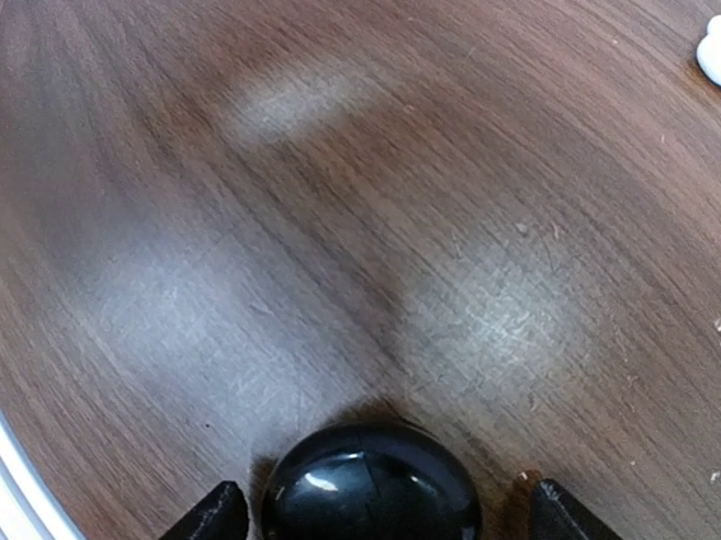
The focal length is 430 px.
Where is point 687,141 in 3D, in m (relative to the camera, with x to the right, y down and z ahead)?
(0.095, -0.038, 0.097)

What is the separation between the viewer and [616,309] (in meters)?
0.094

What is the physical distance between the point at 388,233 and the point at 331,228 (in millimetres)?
14

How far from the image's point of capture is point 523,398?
0.095 metres

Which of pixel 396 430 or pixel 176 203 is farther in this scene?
pixel 176 203

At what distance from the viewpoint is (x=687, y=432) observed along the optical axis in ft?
0.285

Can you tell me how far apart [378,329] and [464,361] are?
0.022m

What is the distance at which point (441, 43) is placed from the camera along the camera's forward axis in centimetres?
10.9

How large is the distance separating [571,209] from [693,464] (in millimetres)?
80

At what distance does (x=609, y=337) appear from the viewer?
0.094 m

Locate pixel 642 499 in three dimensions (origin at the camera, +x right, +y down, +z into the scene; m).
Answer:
(0.075, 0.061, 0.086)

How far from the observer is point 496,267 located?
99 mm

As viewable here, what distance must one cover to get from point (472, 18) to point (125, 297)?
12.9 centimetres

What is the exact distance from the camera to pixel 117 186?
0.116 meters

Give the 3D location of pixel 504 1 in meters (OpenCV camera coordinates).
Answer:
(0.043, -0.082, 0.109)

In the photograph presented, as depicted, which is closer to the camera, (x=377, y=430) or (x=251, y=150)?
(x=377, y=430)

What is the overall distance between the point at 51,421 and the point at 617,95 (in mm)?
199

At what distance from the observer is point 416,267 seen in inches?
4.01

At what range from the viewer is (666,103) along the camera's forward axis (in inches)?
3.89

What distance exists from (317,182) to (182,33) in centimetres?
7.6
